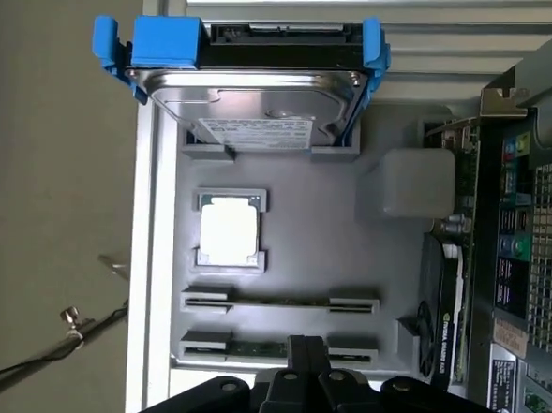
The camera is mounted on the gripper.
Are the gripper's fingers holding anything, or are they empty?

They look empty.

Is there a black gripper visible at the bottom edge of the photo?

Yes, there is.

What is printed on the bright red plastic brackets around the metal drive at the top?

The brackets around the metal drive are blue, not red, and no printing can be made out on them.

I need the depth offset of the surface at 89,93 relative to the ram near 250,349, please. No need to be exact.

~943 mm

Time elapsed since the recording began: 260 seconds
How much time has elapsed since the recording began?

260 seconds

